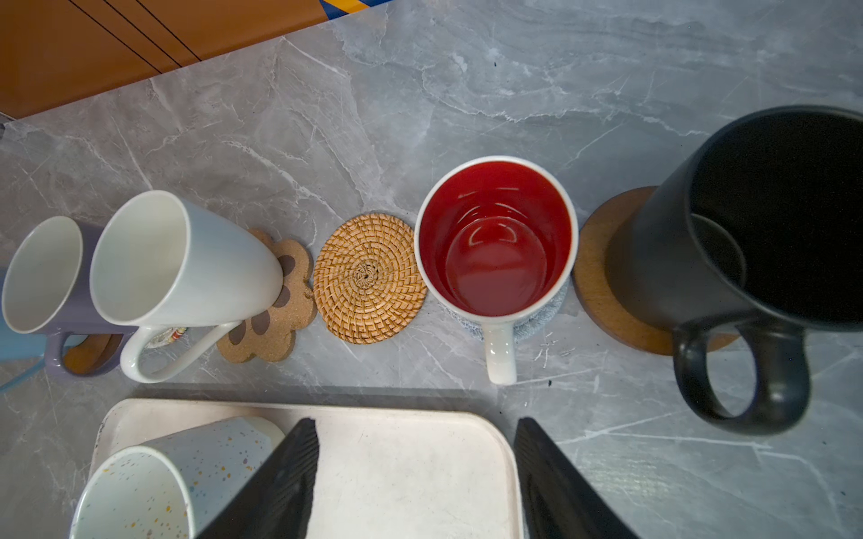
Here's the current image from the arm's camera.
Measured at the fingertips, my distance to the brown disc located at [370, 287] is 17 cm.
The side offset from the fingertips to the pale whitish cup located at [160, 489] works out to 18 cm left.
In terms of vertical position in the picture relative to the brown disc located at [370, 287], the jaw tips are further down.
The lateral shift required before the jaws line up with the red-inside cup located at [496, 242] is 6 cm right.
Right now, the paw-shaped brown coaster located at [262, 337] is 23 cm from the gripper tips.
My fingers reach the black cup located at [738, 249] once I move 20 cm right, 1 cm up and 11 cm forward.
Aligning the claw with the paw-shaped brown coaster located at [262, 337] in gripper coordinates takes 14 cm left and 9 cm down.
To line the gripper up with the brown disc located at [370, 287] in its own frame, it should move 4 cm left and 5 cm down.
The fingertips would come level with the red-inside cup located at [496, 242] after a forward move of 15 cm.
